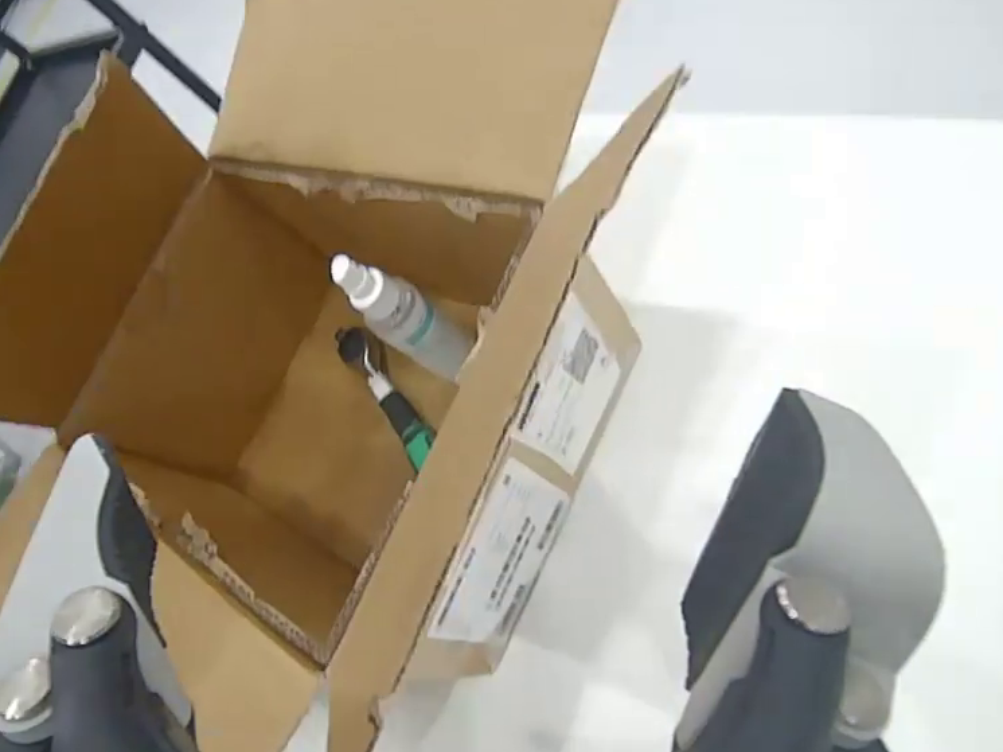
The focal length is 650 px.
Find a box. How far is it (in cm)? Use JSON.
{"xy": [162, 303], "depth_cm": 47.2}
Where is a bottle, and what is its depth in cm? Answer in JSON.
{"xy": [389, 303], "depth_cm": 40.2}
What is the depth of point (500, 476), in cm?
33.7
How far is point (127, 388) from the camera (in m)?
0.470
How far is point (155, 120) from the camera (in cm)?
42.7
